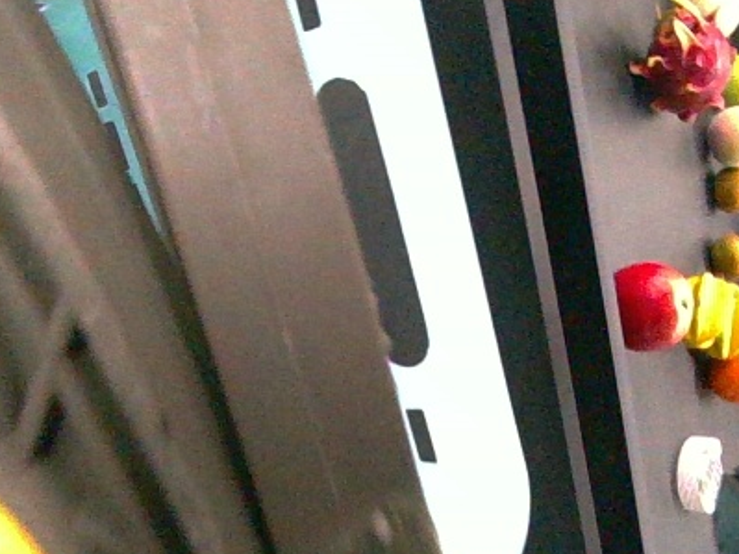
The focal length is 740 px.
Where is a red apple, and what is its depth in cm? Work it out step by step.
Position in the image: (654, 297)
Opposite edges: (649, 261), (662, 347)
Apparent span = √((662 - 649)² + (347 - 261)²) = 87 px
Actual span ≈ 9.4 cm
Depth = focal length × actual span / apparent span = 740 × 9.4 / 87 = 80.0 cm
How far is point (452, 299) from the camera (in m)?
0.278
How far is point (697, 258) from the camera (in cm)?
104.6
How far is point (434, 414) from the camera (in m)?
0.291
